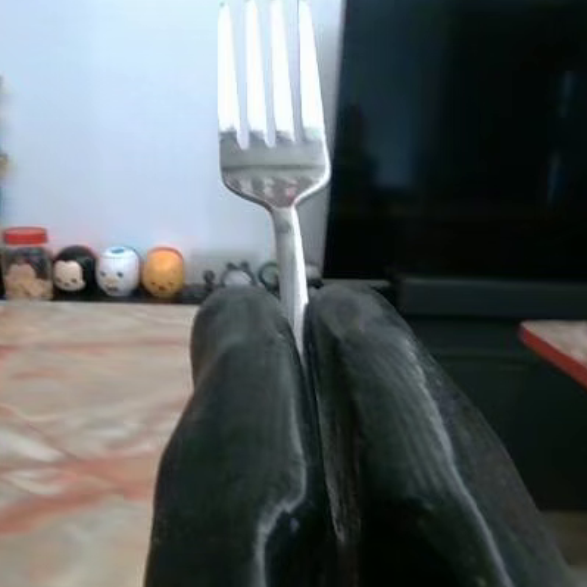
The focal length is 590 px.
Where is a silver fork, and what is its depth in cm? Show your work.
Pixel: (274, 171)
Opposite edges: (224, 182), (330, 169)
Span in the image = √((330 - 224)² + (182 - 169)²) = 107 px
Real span ≈ 2.2 cm
Distance = focal length × real span / span in the image = 590 × 2.2 / 107 = 12.1 cm
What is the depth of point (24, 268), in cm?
131.3
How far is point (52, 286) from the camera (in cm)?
137.4
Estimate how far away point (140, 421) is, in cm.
46.6
